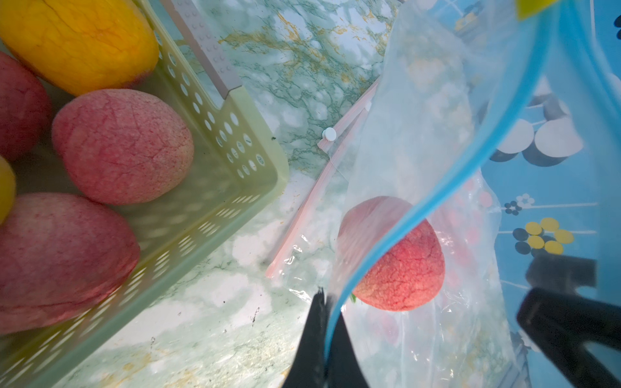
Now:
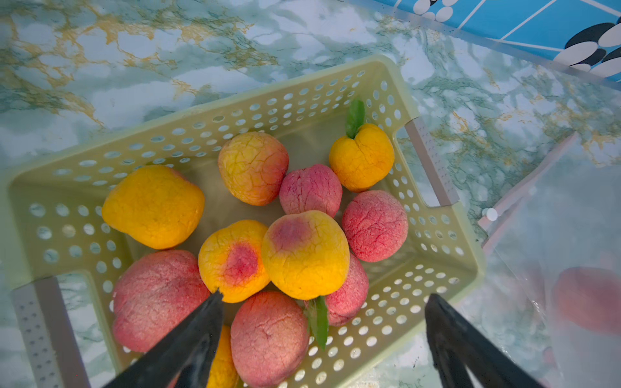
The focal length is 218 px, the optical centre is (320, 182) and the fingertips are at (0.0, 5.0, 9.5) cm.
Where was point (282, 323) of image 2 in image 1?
out of view
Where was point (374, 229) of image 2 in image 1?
[93, 142]
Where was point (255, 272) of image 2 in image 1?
out of view
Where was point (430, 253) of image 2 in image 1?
[247, 178]
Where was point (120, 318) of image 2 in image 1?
out of view
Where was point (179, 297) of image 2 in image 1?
out of view
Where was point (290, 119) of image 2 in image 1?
out of view
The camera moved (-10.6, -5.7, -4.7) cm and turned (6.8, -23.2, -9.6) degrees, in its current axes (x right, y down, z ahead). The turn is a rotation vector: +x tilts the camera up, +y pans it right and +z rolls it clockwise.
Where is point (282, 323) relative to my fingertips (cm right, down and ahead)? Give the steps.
Match in image 1: out of view, so can't triangulate
Estimated depth ≈ 17.5 cm
Right of the camera ≈ -3.1 cm
Down from the camera ≈ 10.6 cm
From the fingertips = (right, down, depth) − fingertips = (-3.1, 10.6, 17.5) − (0.0, 5.0, 9.5) = (-3.1, 5.6, 8.0) cm
If I closed now, would that point be between the fingertips? no
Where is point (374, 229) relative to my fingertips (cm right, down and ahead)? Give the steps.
Match in image 1: (93, 142)
Lens distortion: small
Corrected for the turn = (93, 142) rotated by (-6.8, 23.2, 9.6) degrees = (234, 154)
Parallax in x = 234 − 374 = -140 px
Pixels from centre = 234 − 320 = -86 px
Depth = (focal length × move right − pixels from centre × move ahead) ÷ parallax = (218 × (-10.6) − (-86) × (-4.7)) ÷ (-140) = (-2310.8 − 404.2) ÷ (-140) = -2715 ÷ (-140) = 19.4 cm
Right of the camera ≈ 4.8 cm
Down from the camera ≈ 3.9 cm
From the fingertips = (right, down, depth) − fingertips = (4.8, 3.9, 19.4) − (0.0, 5.0, 9.5) = (4.8, -1.1, 9.9) cm
If I closed now, would that point be between the fingertips? no
